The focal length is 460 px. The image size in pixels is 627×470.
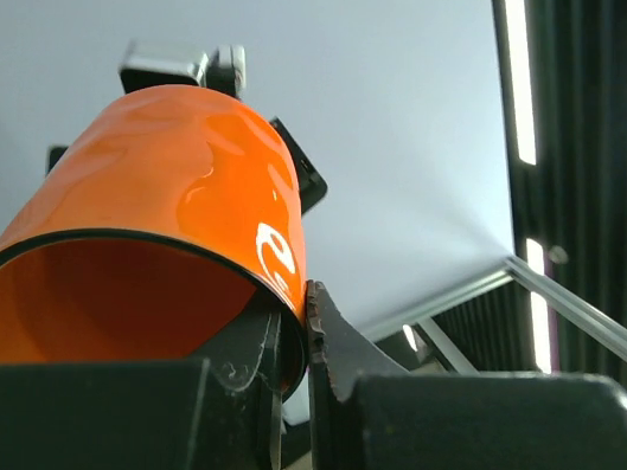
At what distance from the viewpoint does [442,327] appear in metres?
4.88

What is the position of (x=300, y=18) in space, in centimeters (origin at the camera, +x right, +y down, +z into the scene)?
(-1.9, -31.6, 66.7)

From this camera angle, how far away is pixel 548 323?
2.80 meters

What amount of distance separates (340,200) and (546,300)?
0.46m

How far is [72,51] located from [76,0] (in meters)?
0.06

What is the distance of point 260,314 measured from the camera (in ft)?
0.36

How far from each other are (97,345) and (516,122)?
3.06 meters

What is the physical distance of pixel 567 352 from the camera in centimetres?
276.6

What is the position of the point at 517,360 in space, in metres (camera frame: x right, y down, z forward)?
(1.618, 0.998, 3.693)

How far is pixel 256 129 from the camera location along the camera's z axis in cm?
14.3

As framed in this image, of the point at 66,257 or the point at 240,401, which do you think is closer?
the point at 240,401

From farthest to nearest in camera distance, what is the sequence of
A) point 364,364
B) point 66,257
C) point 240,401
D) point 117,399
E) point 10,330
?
point 66,257 > point 10,330 > point 364,364 > point 240,401 > point 117,399

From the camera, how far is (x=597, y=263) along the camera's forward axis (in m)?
2.49

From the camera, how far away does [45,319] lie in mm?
130

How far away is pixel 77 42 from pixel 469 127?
0.64 m

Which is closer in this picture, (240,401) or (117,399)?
(117,399)

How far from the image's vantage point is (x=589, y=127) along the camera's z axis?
224.1cm

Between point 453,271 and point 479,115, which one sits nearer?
point 479,115

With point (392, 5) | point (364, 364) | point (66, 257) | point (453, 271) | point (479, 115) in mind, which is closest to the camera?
point (364, 364)

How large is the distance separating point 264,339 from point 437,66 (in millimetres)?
759

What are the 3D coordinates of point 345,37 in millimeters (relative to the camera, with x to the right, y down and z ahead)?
(48, -300, 697)

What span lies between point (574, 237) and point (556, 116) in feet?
2.27

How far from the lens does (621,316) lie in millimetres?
2447
